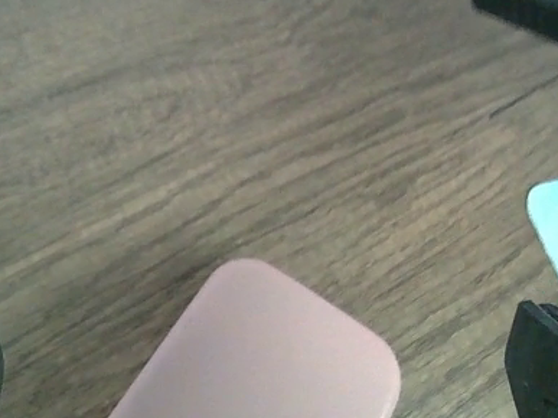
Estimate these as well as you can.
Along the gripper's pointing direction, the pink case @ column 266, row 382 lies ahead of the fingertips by 4.8 centimeters.
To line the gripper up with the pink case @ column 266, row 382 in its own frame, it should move 0.4 centimeters to the right and 6.4 centimeters down.
